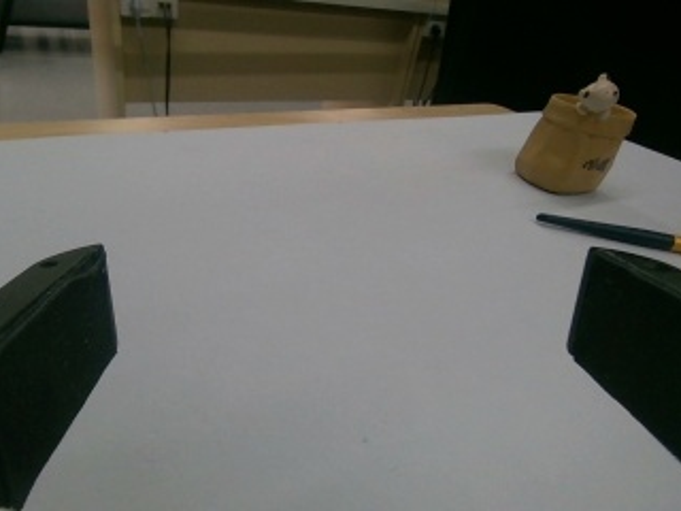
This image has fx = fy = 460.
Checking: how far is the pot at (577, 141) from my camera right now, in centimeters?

That's 40.7 centimeters.

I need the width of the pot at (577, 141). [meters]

My estimate is 0.074 meters.

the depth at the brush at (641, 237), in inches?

About 14.3 inches from the camera.

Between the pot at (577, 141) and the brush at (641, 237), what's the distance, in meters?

Close to 0.100 meters.

